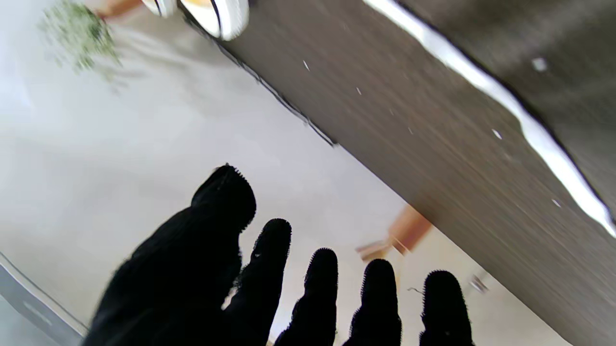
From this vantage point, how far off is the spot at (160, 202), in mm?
I'd say 456 millimeters.
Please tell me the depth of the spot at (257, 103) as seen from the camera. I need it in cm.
About 48.3 centimeters.
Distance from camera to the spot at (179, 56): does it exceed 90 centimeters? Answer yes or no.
no
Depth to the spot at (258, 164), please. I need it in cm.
I'd say 46.8 centimeters.
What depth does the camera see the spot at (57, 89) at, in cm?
45.1 centimeters.
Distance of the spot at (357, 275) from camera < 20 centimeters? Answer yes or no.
no
